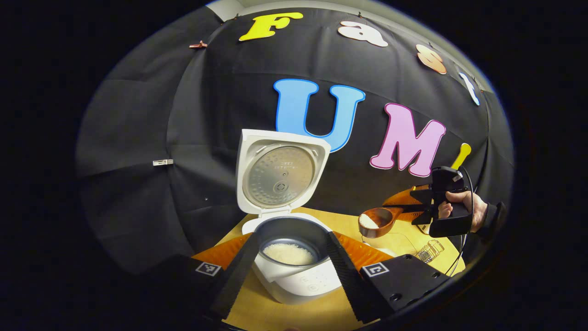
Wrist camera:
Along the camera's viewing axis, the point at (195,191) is 61.3 centimetres out.
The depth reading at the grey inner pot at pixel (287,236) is 42.8 centimetres.
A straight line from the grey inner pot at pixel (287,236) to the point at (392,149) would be 54.6 centimetres long.
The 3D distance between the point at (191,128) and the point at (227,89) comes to 26.0 centimetres.
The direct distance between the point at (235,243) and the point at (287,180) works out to 27.7 centimetres.
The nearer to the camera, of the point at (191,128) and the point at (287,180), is the point at (287,180).
